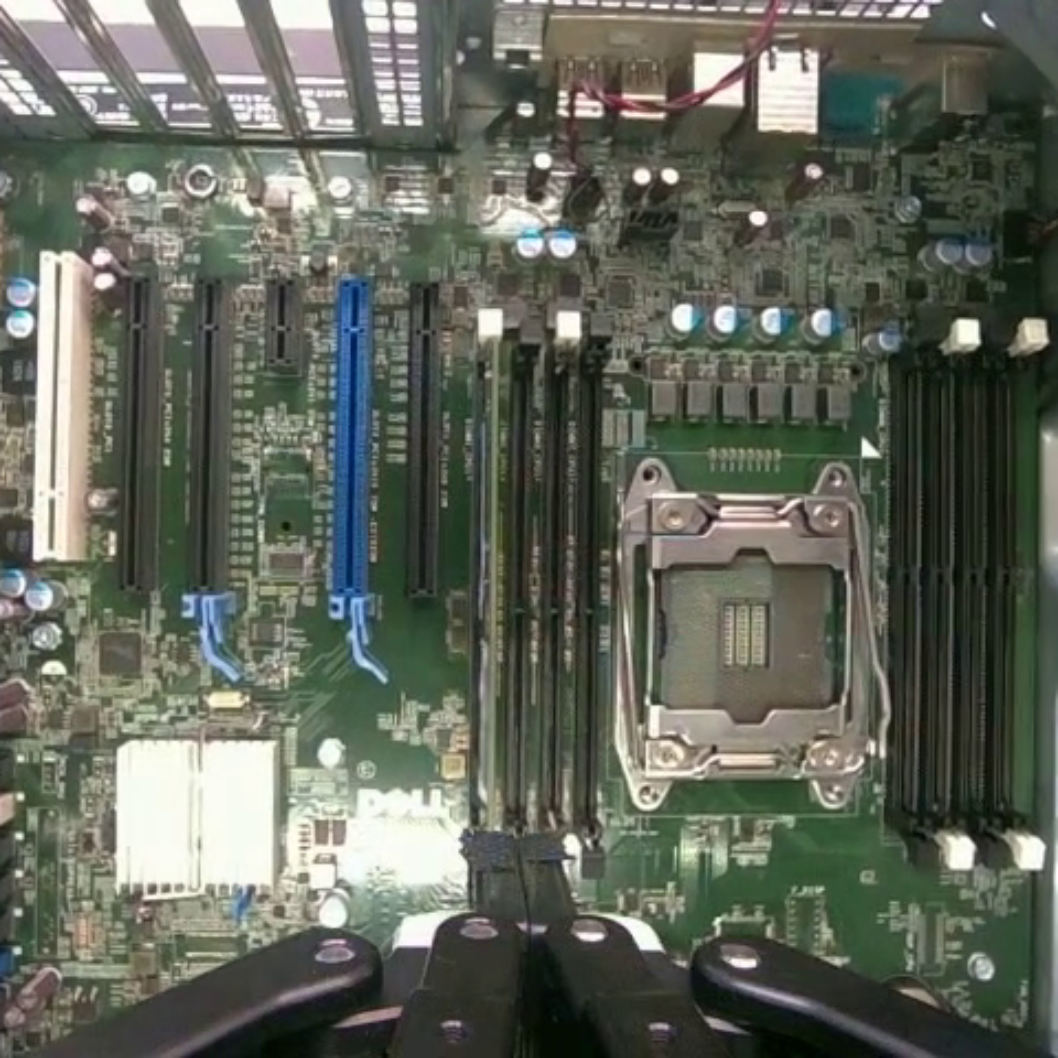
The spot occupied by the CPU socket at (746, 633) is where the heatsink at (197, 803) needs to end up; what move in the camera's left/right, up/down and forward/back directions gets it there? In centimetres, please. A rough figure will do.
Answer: 16 right / 5 up / 1 forward
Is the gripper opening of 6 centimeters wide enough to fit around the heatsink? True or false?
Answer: True
